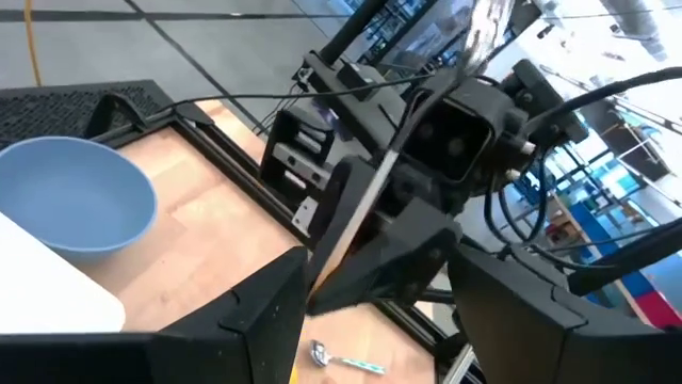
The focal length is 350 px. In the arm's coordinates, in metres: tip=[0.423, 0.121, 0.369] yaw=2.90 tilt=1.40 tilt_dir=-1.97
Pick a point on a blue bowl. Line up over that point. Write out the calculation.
Blue bowl: pixel (69, 203)
Going straight down, the gripper lands: below the picture
Error right in the picture ≈ -0.150 m
Error up in the picture ≈ 0.248 m
Picture right, in the arm's axes = (cos(yaw), sin(yaw)) = (cos(2.90), sin(2.90)) = (-0.971, 0.239)
Picture up, in the arm's axes = (-sin(yaw), cos(yaw)) = (-0.239, -0.971)
Move = error right × picture right + error up × picture up = -0.150 × (-0.971, 0.239) + 0.248 × (-0.239, -0.971) = (0.086, -0.277) m
Target = tip + move = (0.423, 0.121) + (0.086, -0.277) = (0.509, -0.156) m
Distance to move = √(0.086² + (-0.277)²) = 0.290 m
Already lined up (within 0.02 m)? 0.290 ≥ 0.02, so no
